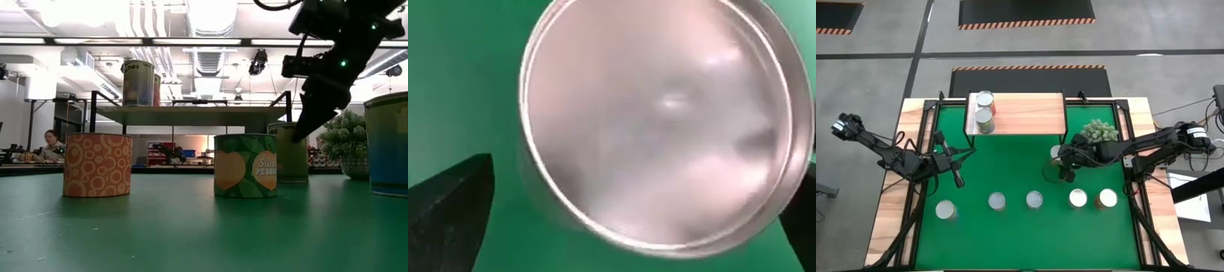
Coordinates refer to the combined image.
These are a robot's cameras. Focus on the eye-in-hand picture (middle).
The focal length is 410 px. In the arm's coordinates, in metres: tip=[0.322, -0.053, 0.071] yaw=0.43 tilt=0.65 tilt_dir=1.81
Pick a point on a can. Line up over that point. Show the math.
Can: at (665, 159)
Spot straight below the gripper: (640, 178)
Gap right in the picture ≈ 0.001 m
Gap up in the picture ≈ 0.002 m
Picture right, in the arm's axes = (cos(yaw), sin(yaw)) = (cos(0.43), sin(0.43)) = (0.909, 0.417)
Picture up, in the arm's axes = (-sin(yaw), cos(yaw)) = (-0.417, 0.909)
Move = gap right × picture right + gap up × picture up = 0.001 × (0.909, 0.417) + 0.002 × (-0.417, 0.909) = (0.000, 0.002) m
New position = tip + move = (0.322, -0.053) + (0.000, 0.002) = (0.322, -0.051) m
Length of the move = √(0.000² + 0.002²) = 0.002 m
Already lined up (within 0.02 m)? 0.002 < 0.02, so yes
